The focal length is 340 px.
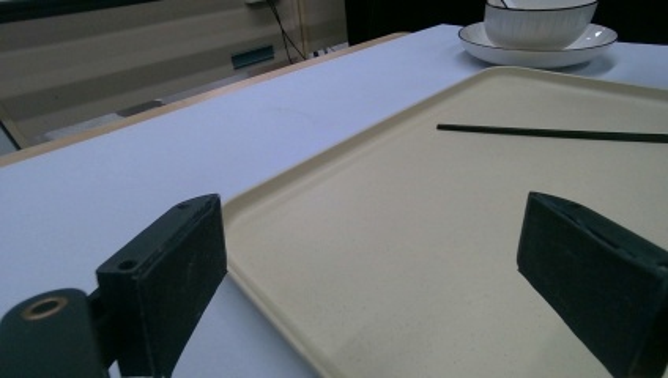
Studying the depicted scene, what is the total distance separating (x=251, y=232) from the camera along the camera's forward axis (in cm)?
21.1

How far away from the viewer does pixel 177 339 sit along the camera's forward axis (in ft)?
0.23

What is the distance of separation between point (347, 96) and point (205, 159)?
174mm

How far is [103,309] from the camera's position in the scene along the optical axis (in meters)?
0.06

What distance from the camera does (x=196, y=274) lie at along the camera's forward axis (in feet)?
0.26

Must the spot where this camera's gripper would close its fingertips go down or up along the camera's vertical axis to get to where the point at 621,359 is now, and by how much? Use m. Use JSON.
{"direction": "down", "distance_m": 0.026}

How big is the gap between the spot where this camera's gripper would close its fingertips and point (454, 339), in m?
0.08

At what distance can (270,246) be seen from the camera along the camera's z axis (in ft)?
0.66

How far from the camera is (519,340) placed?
0.14 m

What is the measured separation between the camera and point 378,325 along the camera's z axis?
0.15 meters

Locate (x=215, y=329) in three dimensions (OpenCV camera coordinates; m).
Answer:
(-0.056, 0.066, 0.160)

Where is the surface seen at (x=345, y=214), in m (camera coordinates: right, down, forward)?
(0.007, 0.016, 0.216)

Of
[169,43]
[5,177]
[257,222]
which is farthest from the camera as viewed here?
[169,43]

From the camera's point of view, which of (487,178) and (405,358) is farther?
(487,178)

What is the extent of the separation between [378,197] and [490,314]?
100 mm

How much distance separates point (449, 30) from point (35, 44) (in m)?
1.14

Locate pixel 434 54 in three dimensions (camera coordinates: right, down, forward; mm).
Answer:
(144, -195, 493)

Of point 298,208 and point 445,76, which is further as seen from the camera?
point 445,76

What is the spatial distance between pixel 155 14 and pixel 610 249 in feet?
4.58

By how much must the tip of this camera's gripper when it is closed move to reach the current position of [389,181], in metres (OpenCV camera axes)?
(0.030, -0.013, 0.128)

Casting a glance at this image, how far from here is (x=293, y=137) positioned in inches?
12.28

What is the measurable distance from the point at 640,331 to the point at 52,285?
0.25 m

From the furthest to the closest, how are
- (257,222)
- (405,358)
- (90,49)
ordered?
(90,49) > (257,222) > (405,358)

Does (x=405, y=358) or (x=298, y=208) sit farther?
(x=298, y=208)

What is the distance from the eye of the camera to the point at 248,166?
0.28 m

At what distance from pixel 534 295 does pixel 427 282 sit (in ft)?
0.16

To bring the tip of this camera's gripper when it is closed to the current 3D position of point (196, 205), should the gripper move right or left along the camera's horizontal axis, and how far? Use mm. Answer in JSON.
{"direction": "left", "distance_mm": 44}
